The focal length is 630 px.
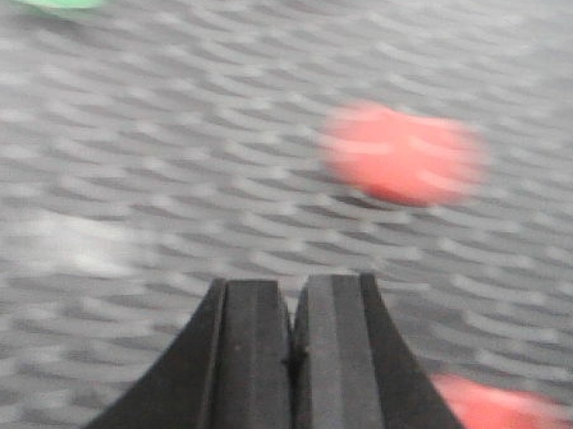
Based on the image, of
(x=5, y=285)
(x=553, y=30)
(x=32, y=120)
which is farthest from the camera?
(x=553, y=30)

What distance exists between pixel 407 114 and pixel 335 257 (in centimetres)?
6.8

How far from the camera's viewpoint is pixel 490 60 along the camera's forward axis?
1.007 feet

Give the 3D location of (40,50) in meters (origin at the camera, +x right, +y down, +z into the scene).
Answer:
(-0.108, -0.072, 0.273)

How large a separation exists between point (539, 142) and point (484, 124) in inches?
1.07

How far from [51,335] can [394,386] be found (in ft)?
0.612

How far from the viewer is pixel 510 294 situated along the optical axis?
0.271 meters

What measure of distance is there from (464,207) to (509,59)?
86mm

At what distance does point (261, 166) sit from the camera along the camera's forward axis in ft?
0.893

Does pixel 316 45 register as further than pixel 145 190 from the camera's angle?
Yes

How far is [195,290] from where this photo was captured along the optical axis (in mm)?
243

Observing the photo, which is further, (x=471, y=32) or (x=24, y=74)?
(x=471, y=32)

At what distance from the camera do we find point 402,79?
29.8 cm

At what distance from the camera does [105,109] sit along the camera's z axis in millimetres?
269

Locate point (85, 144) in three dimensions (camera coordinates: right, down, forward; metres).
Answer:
(-0.084, -0.029, 0.264)

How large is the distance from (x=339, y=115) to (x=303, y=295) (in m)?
0.188

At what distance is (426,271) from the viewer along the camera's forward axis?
0.265m

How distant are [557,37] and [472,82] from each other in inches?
2.26

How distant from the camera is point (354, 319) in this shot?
99mm

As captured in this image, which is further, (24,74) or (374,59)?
(374,59)

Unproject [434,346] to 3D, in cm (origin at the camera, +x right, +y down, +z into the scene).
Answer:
(5.8, 5.2, 25.4)

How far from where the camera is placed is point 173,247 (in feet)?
0.831

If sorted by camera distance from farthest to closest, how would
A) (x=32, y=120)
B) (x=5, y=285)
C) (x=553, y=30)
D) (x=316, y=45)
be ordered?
1. (x=553, y=30)
2. (x=316, y=45)
3. (x=32, y=120)
4. (x=5, y=285)
